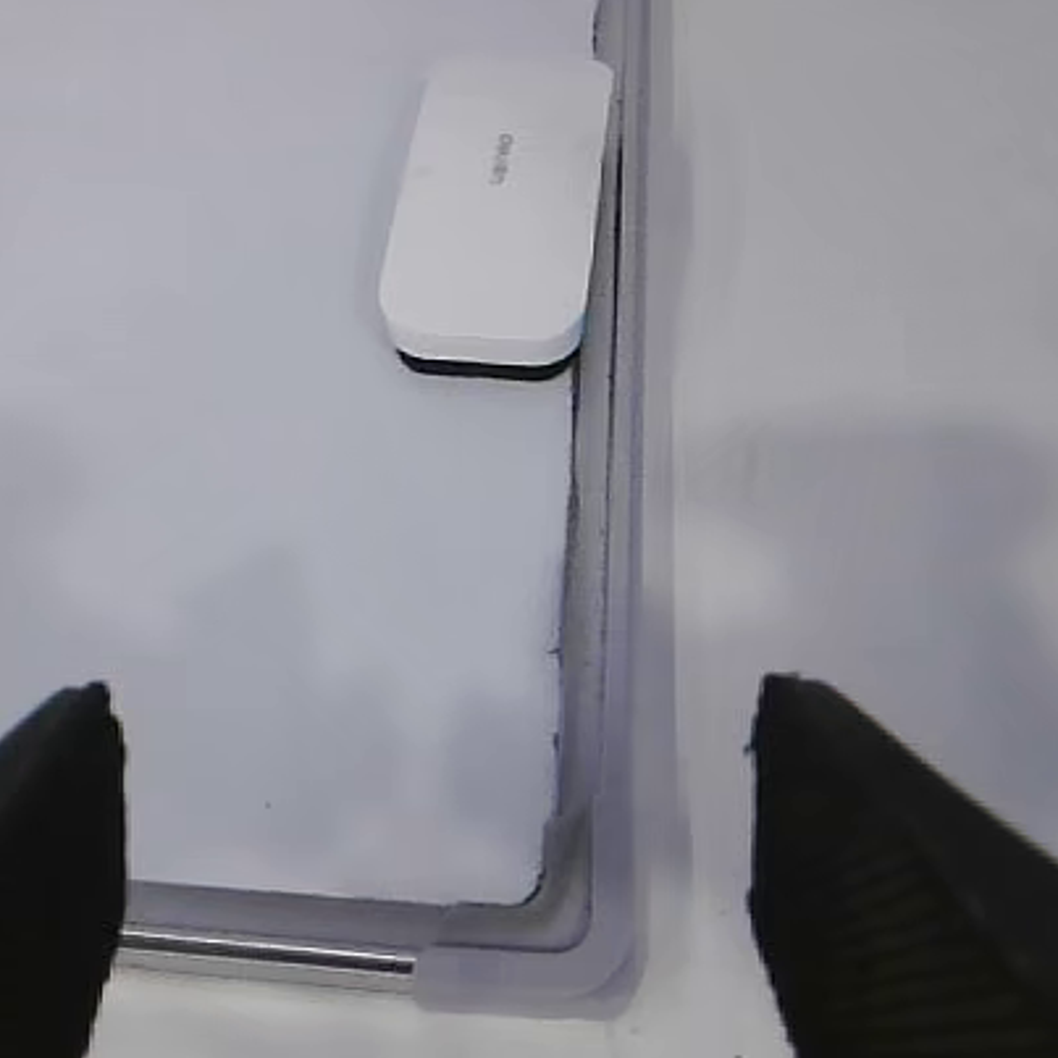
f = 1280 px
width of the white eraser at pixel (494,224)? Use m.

0.060

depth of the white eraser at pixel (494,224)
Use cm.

39.0

